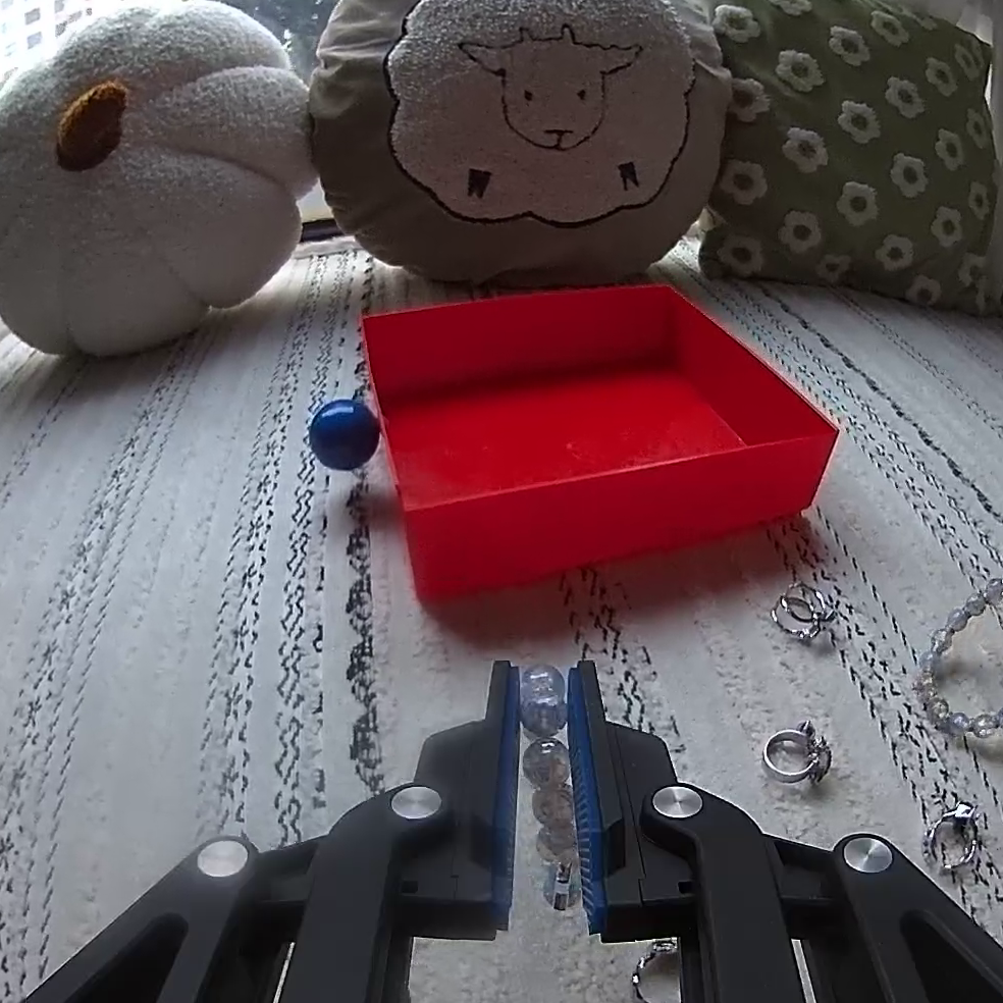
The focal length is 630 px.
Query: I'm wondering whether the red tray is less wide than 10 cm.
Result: no
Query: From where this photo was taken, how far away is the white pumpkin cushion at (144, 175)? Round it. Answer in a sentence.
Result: The white pumpkin cushion at (144, 175) sits 34 cm from the camera.
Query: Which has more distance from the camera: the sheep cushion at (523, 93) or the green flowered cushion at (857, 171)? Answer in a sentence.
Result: When the green flowered cushion at (857, 171) and the sheep cushion at (523, 93) are compared by camera distance, the farther is the green flowered cushion.
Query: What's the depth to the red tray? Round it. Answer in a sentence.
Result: The red tray lies at roughly 34 cm from the camera.
